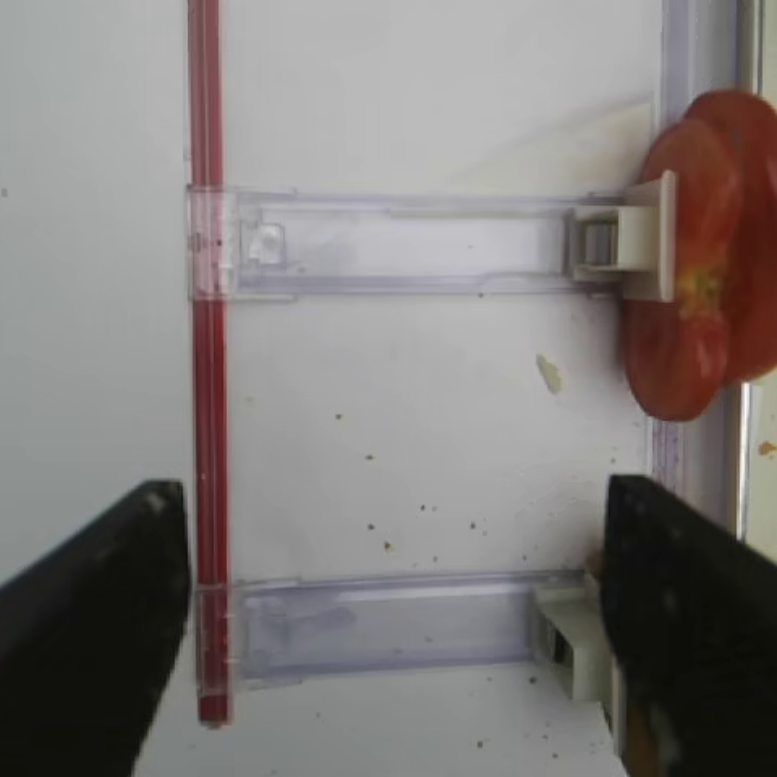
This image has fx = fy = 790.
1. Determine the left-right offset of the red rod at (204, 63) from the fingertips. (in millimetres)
63 mm left
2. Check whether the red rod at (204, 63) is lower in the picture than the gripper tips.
no
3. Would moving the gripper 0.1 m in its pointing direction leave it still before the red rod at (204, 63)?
yes
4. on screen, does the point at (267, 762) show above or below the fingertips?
below
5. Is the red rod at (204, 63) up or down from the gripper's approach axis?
up
